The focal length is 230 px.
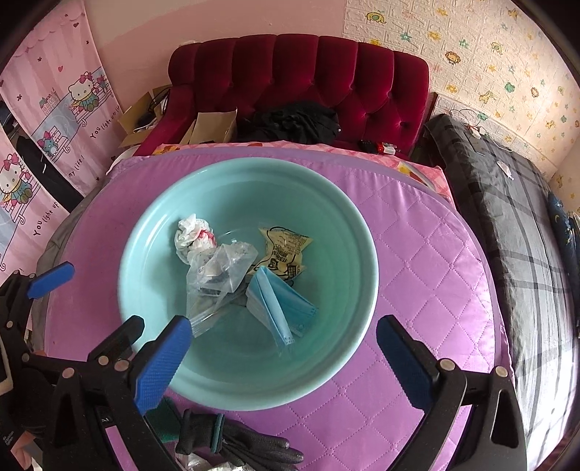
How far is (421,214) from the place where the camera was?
33.3 centimetres

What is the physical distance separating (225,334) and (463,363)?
337 mm

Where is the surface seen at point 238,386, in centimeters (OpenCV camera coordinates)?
(-4.5, 13.0, 15.9)

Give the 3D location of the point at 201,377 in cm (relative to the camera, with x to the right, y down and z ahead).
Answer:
(-8.1, 12.8, 16.3)

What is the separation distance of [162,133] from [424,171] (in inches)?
38.50

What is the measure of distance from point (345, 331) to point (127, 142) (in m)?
1.252

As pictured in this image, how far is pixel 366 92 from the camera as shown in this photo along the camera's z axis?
81.9 centimetres

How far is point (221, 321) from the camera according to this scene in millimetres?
258

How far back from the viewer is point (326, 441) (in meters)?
0.179

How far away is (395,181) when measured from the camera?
37.1 centimetres

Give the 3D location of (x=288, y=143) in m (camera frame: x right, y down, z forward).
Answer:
(-0.002, -0.203, 0.465)

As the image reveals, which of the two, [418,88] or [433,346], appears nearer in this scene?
[433,346]

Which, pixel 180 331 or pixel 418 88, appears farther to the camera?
pixel 418 88

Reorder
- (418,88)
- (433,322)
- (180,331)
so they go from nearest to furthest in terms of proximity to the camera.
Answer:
1. (180,331)
2. (433,322)
3. (418,88)

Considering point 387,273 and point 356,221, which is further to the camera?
point 387,273

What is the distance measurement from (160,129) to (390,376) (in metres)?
1.140

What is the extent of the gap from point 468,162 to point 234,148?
0.983m

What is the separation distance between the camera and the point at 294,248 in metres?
0.276

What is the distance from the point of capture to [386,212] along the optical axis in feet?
1.105

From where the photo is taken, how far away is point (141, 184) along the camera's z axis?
14.61 inches

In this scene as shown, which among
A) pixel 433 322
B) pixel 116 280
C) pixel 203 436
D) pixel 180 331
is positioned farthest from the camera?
pixel 116 280

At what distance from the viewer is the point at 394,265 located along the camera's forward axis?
29.2 cm

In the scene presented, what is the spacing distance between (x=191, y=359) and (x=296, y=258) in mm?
173
